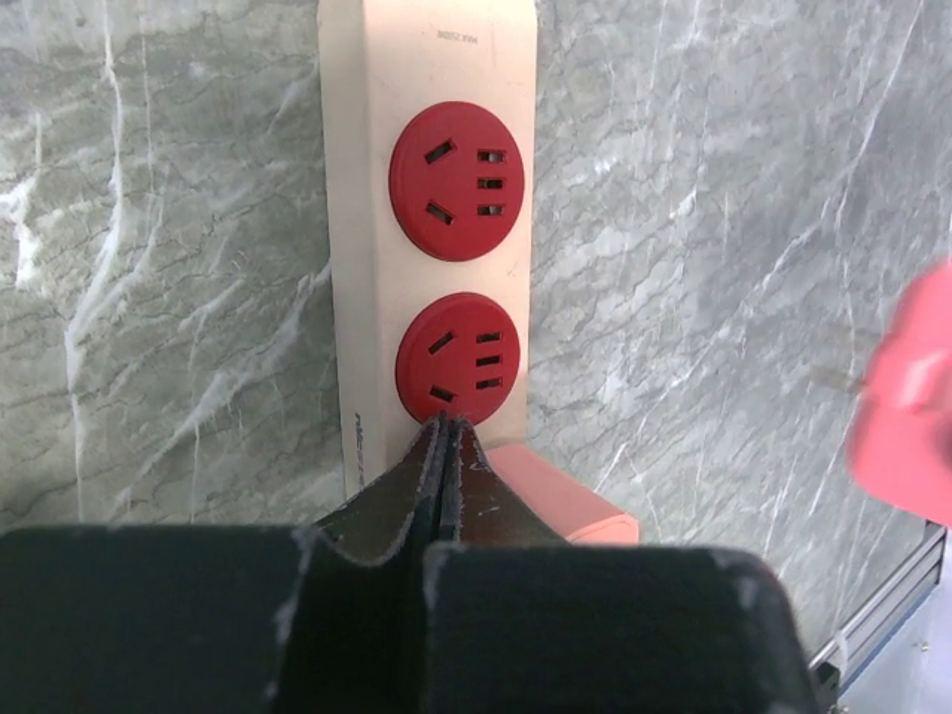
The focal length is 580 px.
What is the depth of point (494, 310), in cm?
15.0
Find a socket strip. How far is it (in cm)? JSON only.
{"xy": [394, 58], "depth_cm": 12.3}
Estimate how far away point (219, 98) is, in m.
0.133
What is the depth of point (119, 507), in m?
0.142
